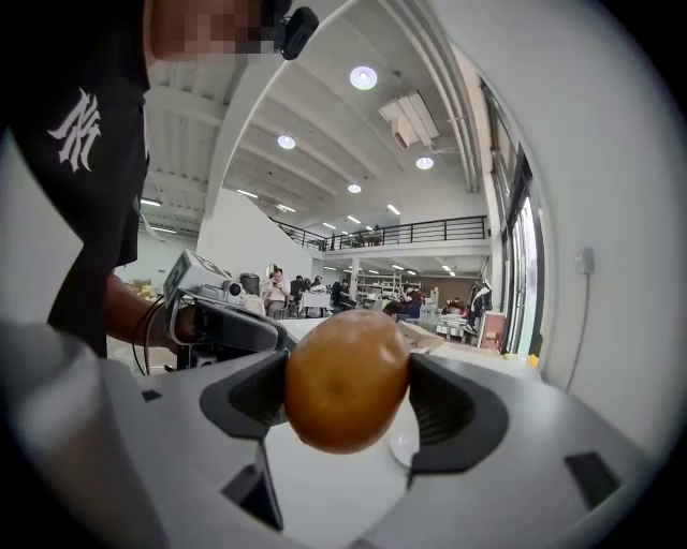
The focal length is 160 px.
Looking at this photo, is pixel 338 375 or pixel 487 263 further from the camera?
pixel 487 263

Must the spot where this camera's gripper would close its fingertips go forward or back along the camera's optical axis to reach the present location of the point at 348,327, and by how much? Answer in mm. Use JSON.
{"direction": "back", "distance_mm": 31}

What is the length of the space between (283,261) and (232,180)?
4.501 m

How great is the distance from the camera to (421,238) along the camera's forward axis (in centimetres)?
547.0

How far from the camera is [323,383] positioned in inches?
2.43

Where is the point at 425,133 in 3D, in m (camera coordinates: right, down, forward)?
(2.226, -3.962, 3.418)

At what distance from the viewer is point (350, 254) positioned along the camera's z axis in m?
7.107

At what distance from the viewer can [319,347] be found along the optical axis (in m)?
0.069

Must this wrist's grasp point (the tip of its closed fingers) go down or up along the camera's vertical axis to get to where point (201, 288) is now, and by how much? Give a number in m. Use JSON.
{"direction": "up", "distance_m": 0.033}

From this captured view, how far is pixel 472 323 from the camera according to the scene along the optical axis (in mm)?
3230

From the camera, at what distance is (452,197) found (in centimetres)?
481.8

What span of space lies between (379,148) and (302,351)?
20.292 feet

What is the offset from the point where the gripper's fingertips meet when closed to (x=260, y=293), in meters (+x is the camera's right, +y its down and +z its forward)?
(-2.454, 0.506, 4.161)

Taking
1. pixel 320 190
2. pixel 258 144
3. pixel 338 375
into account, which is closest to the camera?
pixel 338 375

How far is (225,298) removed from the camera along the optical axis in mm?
191

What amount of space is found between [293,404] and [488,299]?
4408 millimetres

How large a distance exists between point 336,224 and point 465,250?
549.1cm

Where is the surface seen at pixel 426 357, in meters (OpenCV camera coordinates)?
(0.040, 0.042, 0.071)

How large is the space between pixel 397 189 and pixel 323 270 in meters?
5.020

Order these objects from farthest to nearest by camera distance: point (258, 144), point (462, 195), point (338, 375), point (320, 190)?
point (320, 190), point (462, 195), point (258, 144), point (338, 375)

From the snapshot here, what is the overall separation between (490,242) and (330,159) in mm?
6022

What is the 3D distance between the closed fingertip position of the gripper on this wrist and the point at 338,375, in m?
0.046

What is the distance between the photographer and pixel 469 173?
12.899 ft

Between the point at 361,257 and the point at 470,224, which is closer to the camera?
the point at 470,224

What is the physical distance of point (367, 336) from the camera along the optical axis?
0.073 meters

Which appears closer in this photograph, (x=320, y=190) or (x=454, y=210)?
(x=454, y=210)

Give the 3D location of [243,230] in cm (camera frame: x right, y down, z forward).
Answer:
(-303.2, -128.5, 417.7)
